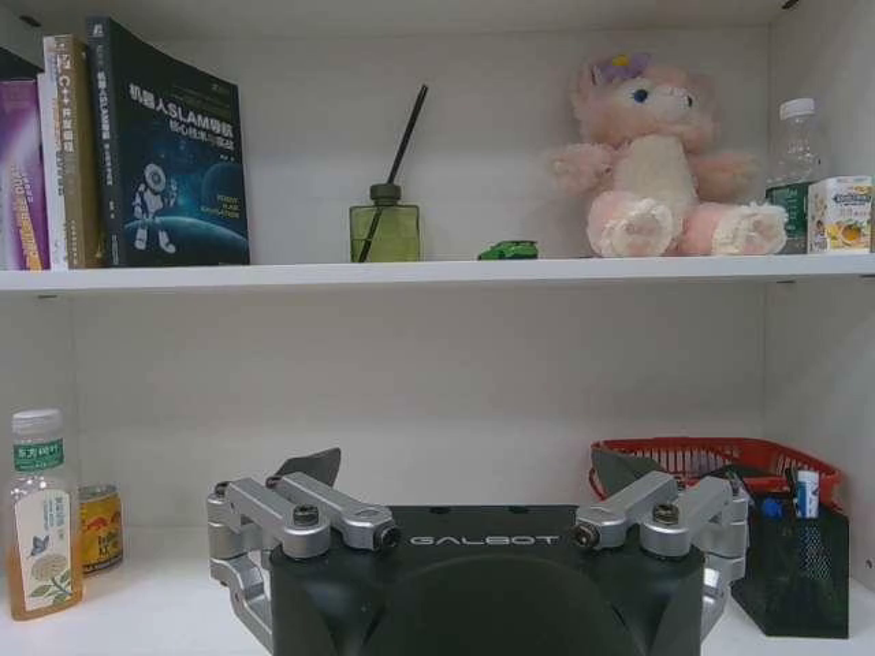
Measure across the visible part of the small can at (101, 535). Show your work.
Actual size ~ 9.4 cm
Edges: (101, 485), (101, 569)
Size in the image = 569 - 485 = 84 px
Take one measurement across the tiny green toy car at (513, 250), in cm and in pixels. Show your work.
Actual size ~ 5.5 cm
Edges: (484, 250), (537, 250)
Size in the image = 537 - 484 = 53 px
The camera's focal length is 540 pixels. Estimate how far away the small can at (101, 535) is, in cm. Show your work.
Depth = focal length * actual size / size in the image = 540 * 9.4 / 84 = 60.4 cm
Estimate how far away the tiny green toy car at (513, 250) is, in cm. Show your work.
Depth = focal length * actual size / size in the image = 540 * 5.5 / 53 = 56.0 cm
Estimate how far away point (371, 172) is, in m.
0.721
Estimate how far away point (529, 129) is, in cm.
71.3
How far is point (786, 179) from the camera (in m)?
0.586
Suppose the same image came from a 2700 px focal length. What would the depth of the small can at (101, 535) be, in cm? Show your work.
Depth = focal length * actual size / size in the image = 2700 * 9.4 / 84 = 302.1 cm
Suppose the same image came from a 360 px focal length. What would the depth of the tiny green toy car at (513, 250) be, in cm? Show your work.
Depth = focal length * actual size / size in the image = 360 * 5.5 / 53 = 37.4 cm
